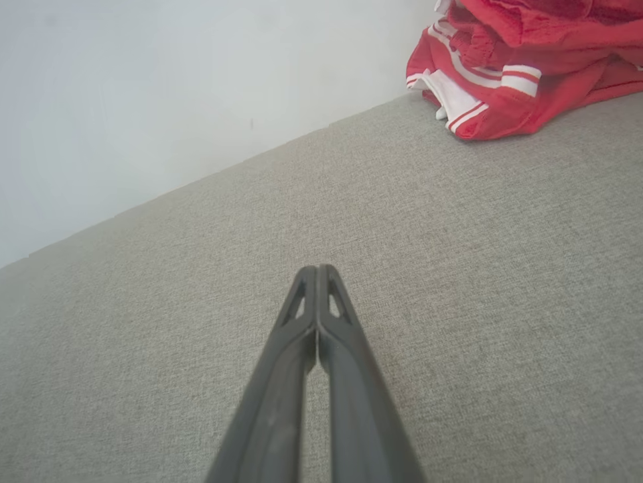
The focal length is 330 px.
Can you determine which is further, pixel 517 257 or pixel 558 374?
pixel 517 257

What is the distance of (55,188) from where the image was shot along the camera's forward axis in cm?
63.0

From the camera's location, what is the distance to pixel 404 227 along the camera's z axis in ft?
0.706

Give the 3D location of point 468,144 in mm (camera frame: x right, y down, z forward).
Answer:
(114, -75, 259)

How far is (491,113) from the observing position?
0.231 meters

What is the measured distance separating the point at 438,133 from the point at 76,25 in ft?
1.808

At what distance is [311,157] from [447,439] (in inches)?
11.33

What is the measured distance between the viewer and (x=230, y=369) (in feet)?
0.588

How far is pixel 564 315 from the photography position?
141 millimetres

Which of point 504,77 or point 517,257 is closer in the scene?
point 517,257

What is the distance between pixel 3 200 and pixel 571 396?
885 mm

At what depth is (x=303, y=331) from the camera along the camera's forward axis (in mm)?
81

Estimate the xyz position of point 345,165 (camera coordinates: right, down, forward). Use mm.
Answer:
(22, -69, 306)

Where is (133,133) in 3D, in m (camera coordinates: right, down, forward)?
(-0.323, -0.185, 0.585)

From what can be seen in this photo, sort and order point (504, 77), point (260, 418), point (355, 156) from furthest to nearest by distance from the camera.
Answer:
point (355, 156) → point (504, 77) → point (260, 418)

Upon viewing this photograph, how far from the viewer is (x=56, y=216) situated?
659 millimetres

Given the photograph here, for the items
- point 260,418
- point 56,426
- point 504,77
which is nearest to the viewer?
point 260,418

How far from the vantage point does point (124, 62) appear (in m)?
0.528

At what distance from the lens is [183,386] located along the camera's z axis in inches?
7.08

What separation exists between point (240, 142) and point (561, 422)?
59.4 centimetres

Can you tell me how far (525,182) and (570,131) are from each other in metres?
0.065

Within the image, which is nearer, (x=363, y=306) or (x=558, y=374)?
(x=558, y=374)

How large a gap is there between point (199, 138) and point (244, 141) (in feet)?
0.257
